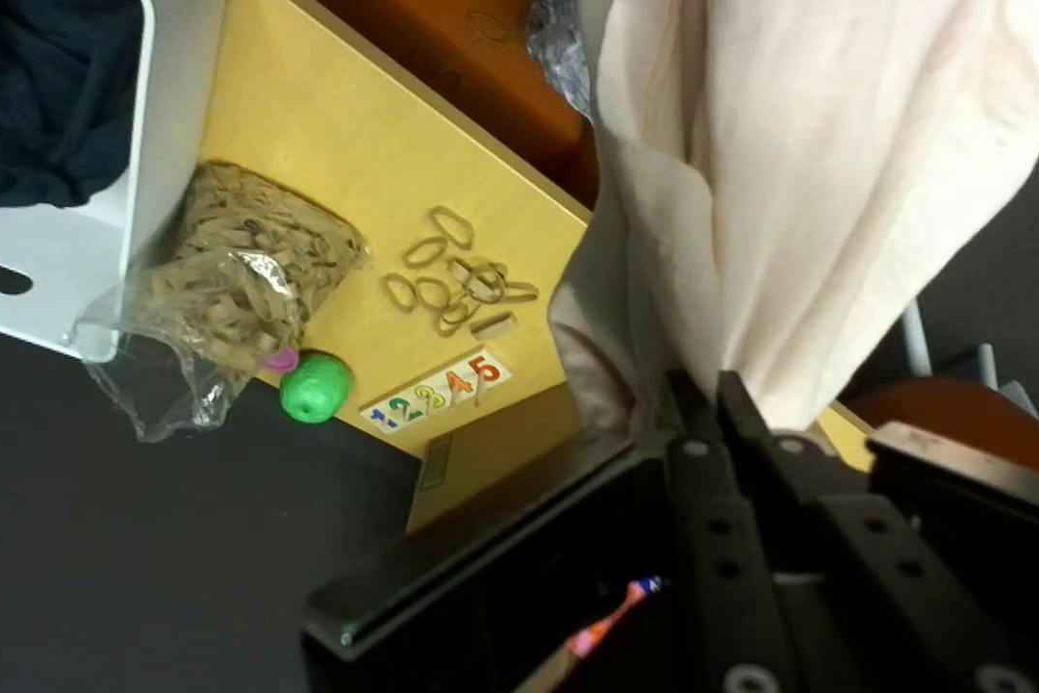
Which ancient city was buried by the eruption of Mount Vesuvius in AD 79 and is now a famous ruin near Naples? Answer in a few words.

Pompeii, in Italy

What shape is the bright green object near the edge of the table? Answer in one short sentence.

It is roughly round, like a ball.

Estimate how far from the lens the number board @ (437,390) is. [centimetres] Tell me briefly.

Close to 88.3 cm.

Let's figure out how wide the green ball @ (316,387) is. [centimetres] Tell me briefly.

Maybe 8.5 cm.

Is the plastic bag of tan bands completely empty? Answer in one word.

No

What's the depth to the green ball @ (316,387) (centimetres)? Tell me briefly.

80.7 cm or so.

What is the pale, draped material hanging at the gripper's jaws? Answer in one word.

Cloth

